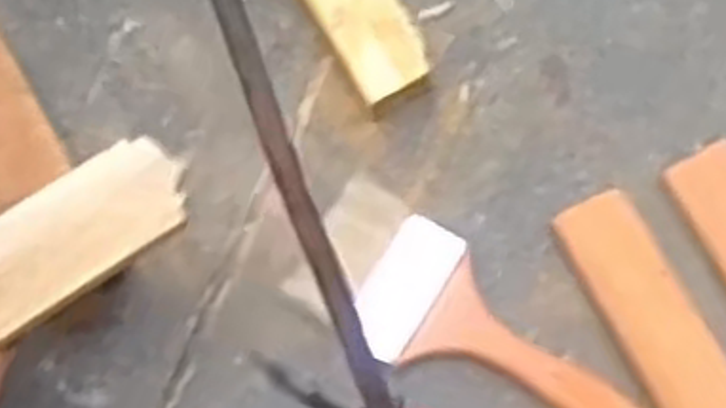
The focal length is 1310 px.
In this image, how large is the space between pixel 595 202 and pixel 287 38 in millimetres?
179

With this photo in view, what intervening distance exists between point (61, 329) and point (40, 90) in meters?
0.128

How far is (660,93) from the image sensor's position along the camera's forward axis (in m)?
0.658

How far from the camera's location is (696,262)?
2.021 ft

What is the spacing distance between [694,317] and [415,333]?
0.129 metres

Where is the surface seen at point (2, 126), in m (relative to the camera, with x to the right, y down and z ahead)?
(-0.172, -0.037, 0.625)

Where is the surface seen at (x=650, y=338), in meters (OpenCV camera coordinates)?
(0.132, 0.062, 0.606)

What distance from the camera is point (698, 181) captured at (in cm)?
63.4

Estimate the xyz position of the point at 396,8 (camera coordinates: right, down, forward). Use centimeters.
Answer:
(1.7, -9.9, 65.5)

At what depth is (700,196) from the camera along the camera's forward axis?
63.0cm

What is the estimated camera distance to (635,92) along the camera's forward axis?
2.164 ft

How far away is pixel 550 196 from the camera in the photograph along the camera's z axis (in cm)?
63.7

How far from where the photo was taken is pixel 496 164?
25.54 inches

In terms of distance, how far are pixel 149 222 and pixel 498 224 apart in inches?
7.06

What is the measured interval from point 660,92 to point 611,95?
0.025 meters

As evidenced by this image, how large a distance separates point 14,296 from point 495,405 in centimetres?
22.3

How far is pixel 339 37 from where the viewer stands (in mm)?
654

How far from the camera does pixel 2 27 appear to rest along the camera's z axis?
0.676 m
